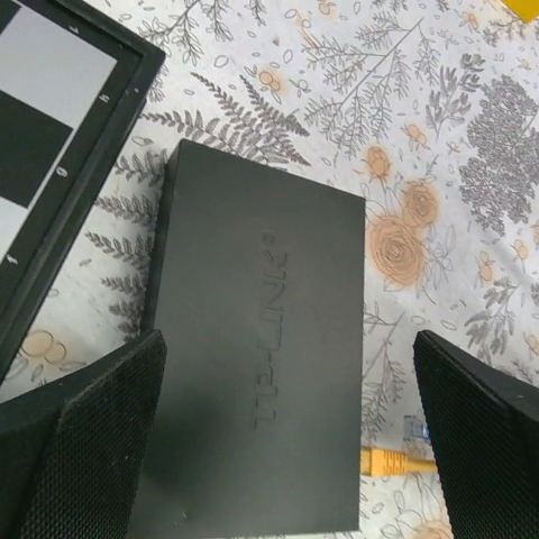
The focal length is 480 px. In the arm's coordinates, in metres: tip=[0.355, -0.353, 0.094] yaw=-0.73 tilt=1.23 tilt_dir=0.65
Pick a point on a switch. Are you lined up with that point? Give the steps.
Switch: pixel (258, 338)
Going straight down, the gripper lands at: (225, 357)
Offset right in the picture ~ 0.015 m
Offset up in the picture ~ 0.009 m
Picture right, in the arm's axes = (cos(yaw), sin(yaw)) = (cos(-0.73), sin(-0.73)) = (0.745, -0.667)
Picture up, in the arm's axes = (-sin(yaw), cos(yaw)) = (0.667, 0.745)
Move = offset right * picture right + offset up * picture up = 0.015 * (0.745, -0.667) + 0.009 * (0.667, 0.745) = (0.017, -0.003) m
Goal = tip + move = (0.355, -0.353) + (0.017, -0.003) = (0.372, -0.356) m
Length of the move = sqrt(0.017**2 + (-0.003)**2) = 0.017 m
Lined up (within 0.02 m)? 0.017 < 0.02, so yes
